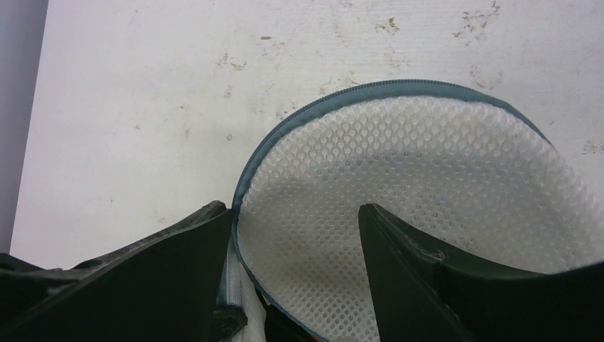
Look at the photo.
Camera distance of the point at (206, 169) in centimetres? 33
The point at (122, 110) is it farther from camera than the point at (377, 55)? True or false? True
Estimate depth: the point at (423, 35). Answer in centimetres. 26
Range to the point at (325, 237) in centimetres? 16
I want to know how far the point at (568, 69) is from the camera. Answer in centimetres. 22
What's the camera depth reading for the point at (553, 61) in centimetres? 23
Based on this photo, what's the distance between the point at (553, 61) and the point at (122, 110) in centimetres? 45
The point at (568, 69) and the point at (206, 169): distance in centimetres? 33
